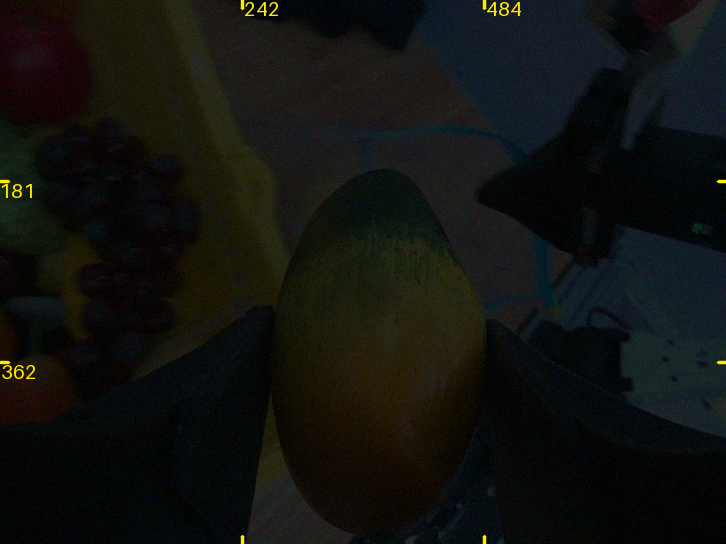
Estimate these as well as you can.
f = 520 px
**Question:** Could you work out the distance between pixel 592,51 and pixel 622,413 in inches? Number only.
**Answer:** 27.1

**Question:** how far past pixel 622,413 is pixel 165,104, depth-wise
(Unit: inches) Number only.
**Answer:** 9.5

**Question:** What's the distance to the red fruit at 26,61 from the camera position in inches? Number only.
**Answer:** 14.0

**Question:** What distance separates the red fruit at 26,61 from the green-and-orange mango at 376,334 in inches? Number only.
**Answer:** 14.7

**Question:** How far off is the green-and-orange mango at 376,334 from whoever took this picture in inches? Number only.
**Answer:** 4.5

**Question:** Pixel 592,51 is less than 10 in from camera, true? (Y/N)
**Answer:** N

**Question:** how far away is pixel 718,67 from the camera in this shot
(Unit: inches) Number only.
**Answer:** 21.6

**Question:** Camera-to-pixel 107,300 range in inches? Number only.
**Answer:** 10.9

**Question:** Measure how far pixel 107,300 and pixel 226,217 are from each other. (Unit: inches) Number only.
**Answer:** 3.0

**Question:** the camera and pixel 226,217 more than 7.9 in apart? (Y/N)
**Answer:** Y

